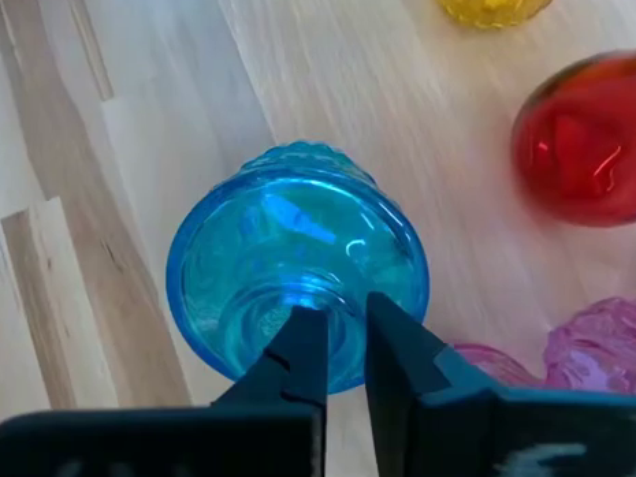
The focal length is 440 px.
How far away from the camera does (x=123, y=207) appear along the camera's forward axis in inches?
10.72

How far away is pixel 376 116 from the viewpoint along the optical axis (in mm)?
218

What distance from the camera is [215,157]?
0.885 ft

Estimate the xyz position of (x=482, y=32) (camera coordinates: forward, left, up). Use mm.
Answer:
(216, -79, 100)

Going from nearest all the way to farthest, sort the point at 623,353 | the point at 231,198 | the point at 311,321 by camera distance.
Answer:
the point at 311,321 → the point at 231,198 → the point at 623,353

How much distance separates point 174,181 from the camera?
0.889ft

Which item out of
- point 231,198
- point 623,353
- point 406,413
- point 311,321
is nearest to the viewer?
point 406,413

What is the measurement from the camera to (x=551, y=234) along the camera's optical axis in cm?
20.5

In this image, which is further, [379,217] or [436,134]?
[436,134]

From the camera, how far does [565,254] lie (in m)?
0.203

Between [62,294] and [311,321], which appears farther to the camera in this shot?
[62,294]

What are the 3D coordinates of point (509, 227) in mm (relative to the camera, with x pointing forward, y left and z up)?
(207, -87, 5)

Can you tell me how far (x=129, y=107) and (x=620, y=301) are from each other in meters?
0.280

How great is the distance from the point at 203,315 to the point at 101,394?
0.188m

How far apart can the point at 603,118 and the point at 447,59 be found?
0.084 m

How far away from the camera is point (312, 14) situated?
227 millimetres

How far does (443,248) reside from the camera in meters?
0.209

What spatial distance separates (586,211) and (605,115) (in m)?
0.039

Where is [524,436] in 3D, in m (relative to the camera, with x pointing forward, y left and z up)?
(0.037, -0.017, -0.016)

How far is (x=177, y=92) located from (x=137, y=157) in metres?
0.048

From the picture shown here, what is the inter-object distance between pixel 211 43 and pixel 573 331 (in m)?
0.251

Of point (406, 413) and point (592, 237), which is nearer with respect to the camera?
point (406, 413)

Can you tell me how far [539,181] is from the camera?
0.619 feet
